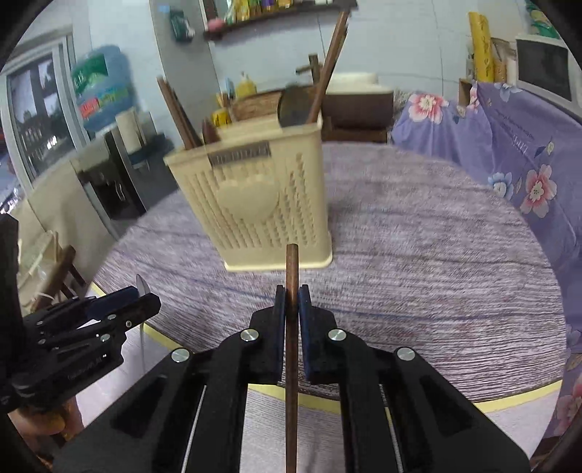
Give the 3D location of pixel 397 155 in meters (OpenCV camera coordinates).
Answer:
(0.232, -0.174, 0.429)

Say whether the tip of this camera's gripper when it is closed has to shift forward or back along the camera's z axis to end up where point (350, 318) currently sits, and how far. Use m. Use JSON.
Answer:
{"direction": "forward", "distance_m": 0.068}

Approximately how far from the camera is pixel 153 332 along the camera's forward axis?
21.7 cm

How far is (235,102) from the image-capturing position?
28.55 inches

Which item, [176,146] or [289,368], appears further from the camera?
[176,146]

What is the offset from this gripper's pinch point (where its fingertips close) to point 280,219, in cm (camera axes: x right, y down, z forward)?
(-1.2, -5.1, 8.2)

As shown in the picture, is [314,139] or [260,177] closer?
[314,139]

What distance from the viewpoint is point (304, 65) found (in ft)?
2.865

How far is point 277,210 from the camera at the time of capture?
20.3cm

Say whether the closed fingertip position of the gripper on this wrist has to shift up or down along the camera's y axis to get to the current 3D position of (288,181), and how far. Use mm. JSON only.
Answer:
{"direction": "up", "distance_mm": 81}

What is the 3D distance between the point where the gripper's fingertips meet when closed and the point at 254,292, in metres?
0.124

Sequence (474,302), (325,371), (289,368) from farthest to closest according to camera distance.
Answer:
(474,302)
(289,368)
(325,371)

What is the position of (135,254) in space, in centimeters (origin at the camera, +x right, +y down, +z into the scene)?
(-28.8, 3.6, 33.9)

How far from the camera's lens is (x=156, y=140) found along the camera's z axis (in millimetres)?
751

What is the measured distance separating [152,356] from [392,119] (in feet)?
2.677

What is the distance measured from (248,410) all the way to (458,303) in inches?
8.81

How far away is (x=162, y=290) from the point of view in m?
0.267

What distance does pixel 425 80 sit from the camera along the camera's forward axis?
2.494 feet

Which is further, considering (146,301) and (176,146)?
(176,146)

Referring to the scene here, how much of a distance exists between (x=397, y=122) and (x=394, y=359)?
0.731 meters

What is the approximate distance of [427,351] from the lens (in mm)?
151

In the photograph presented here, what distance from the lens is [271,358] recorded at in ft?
0.222

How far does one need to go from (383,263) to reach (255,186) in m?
0.161

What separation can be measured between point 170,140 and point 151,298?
3.181 ft

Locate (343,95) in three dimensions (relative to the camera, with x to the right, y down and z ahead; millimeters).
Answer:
(152, -406, 545)

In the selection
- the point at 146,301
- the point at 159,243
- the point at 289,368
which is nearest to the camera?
the point at 289,368

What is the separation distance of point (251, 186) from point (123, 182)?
0.858 meters
